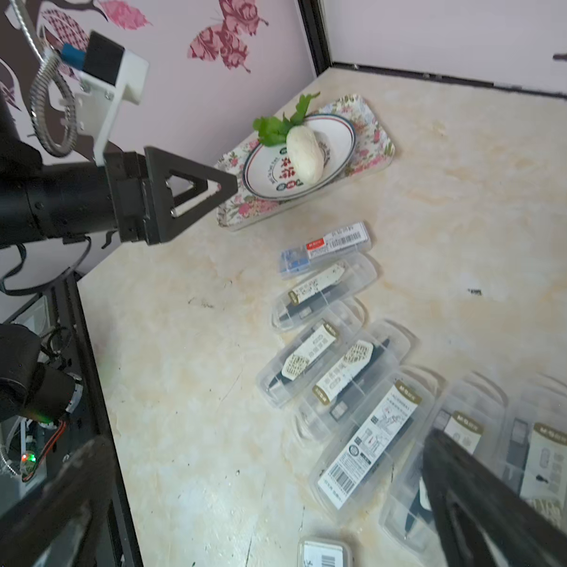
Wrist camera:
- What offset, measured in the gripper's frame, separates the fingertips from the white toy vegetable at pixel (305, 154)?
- Right 0.053 m, up 0.023 m, forward 0.438 m
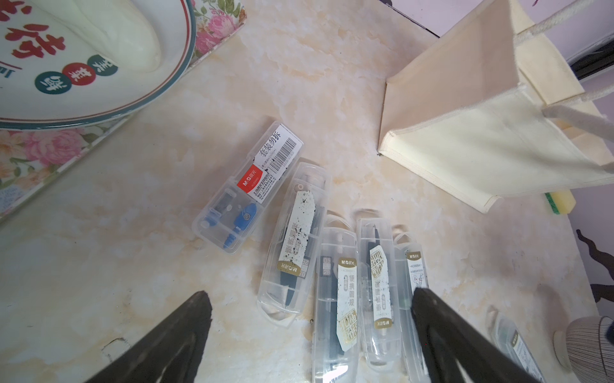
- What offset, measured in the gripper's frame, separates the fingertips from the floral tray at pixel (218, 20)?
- Left 0.098 m, up 0.131 m, forward 0.220 m
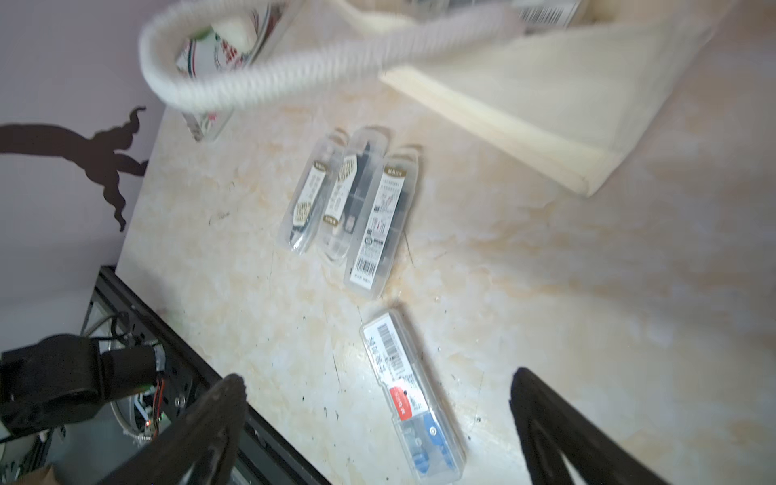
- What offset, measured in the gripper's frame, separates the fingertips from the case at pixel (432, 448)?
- Right 0.041 m, down 0.146 m, forward 0.057 m
